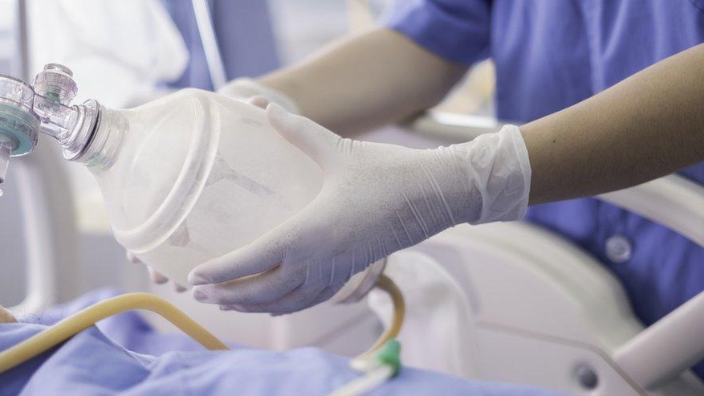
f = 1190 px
Query: What depth would a depth sensor at the camera report for the white latex glove at (365, 213)? Tell me briefly.
Result: About 765 mm from the camera.
Query: What depth would a depth sensor at the camera report for the spot at (590, 265)? Tell me briefly.
Result: About 1012 mm from the camera.
Query: What depth would a depth sensor at the camera report for the breathing valve at (21, 117)? Tell me briefly.
Result: About 706 mm from the camera.
Query: What depth would a depth sensor at the camera report for the spot at (162, 238)? Tell me briefly.
Result: About 748 mm from the camera.
Query: What depth would a depth sensor at the camera report for the spot at (662, 333)? Tell me briefly.
Result: About 901 mm from the camera.
Query: What depth would a depth sensor at the camera report for the spot at (447, 158)? Tell me briefly.
Result: About 788 mm from the camera.
Query: Distance of the white latex glove at (365, 213) relative to the breathing valve at (21, 117)? Tell me briefly.
Result: Estimated: 222 mm.
